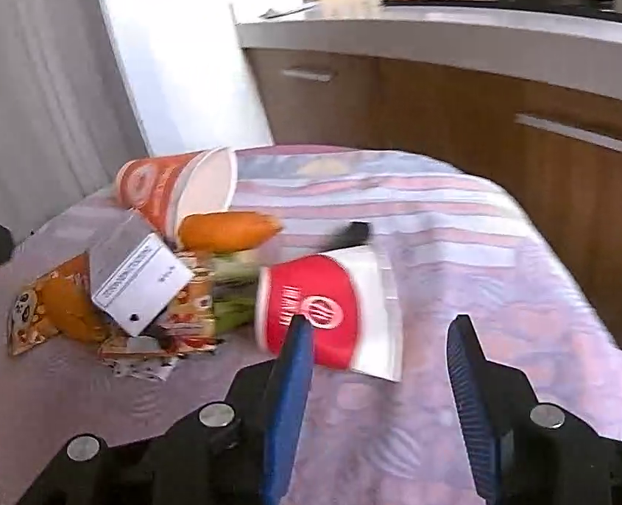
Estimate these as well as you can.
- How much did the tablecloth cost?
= The photo can't tell me its price.
- Which object has the greater depth, the red paper cup at pixel (325,316) or the lilac cloth at pixel (458,222)?
= lilac cloth
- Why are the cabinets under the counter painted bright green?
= They aren't green; they're brown.
- Of the two, the orange paper cup at pixel (172,185) and the point at (558,454), which is closest to the camera?
= point at (558,454)
- Does the orange snack wrapper at pixel (54,311) lie farther from the camera than the point at (346,66)? Write 1 for yes and 0 for no.
= 0
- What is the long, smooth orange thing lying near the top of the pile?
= It looks like a carrot.
